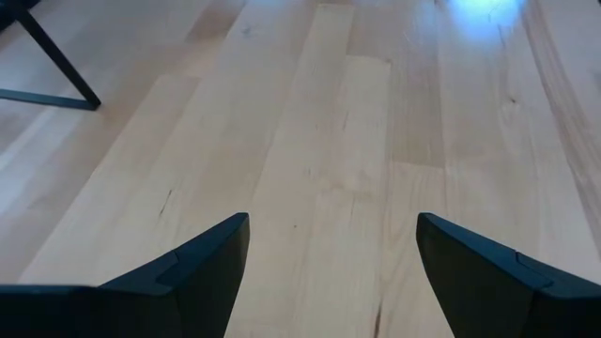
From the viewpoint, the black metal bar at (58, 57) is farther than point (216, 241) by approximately 167 mm.
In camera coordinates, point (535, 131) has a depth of 253 mm.
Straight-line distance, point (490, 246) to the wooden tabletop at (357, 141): 183 mm.
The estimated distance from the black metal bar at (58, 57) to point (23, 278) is 171 mm.
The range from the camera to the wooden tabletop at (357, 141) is 255 mm.
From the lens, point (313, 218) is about 218 mm away.
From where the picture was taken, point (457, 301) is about 82 mm away.
